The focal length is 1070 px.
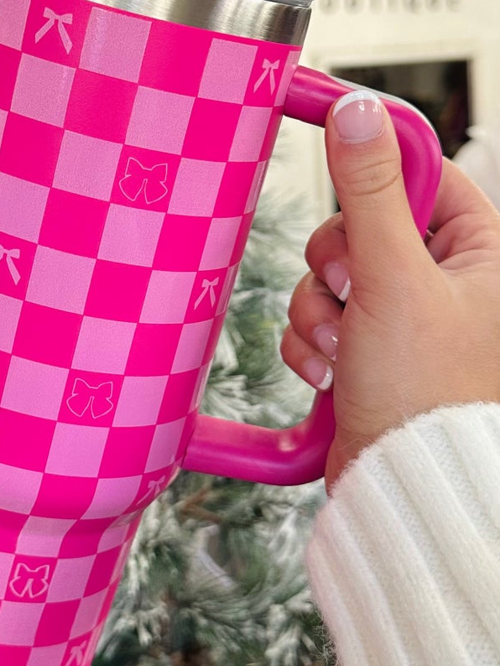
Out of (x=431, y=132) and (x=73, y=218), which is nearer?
(x=73, y=218)

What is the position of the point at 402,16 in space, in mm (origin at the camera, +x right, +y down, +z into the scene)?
(476, -1000, 3369)

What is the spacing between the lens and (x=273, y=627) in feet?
2.47

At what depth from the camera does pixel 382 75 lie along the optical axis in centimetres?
333

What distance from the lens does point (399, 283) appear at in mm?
481

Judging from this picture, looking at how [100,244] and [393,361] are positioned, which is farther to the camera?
[393,361]

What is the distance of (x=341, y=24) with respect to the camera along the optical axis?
316cm

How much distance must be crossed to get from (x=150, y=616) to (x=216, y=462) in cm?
25

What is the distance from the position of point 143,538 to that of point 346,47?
2687 millimetres

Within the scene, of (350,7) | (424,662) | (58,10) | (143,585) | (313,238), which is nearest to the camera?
(58,10)

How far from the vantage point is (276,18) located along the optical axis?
41 cm

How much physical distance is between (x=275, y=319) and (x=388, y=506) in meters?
0.36

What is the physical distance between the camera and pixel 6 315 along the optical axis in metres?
0.41

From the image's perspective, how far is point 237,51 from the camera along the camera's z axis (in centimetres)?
40

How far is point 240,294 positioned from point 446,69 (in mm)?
2954

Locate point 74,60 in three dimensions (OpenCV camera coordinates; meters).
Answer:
(-0.06, -0.10, 0.38)

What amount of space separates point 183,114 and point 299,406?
46 cm

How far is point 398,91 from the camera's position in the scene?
3290mm

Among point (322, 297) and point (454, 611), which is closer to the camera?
point (454, 611)

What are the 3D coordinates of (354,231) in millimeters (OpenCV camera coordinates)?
(45, -46, 477)

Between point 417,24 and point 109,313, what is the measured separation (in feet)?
10.6

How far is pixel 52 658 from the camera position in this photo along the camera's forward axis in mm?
500

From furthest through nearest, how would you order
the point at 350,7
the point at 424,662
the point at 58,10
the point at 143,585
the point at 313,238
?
the point at 350,7 > the point at 143,585 > the point at 313,238 > the point at 424,662 > the point at 58,10
